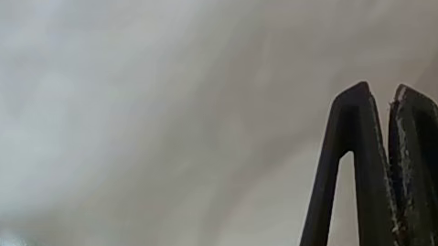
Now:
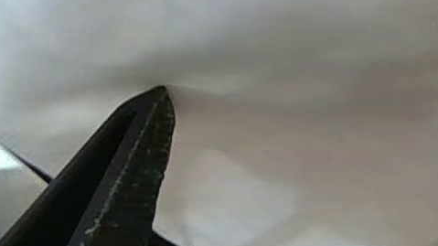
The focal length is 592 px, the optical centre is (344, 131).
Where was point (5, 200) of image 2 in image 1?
out of view
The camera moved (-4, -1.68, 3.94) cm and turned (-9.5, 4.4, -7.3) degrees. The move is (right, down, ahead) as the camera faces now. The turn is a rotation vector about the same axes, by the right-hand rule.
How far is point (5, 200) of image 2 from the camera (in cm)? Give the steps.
Same point in image 1: out of view, so can't triangulate
Depth ≈ 40.8 cm
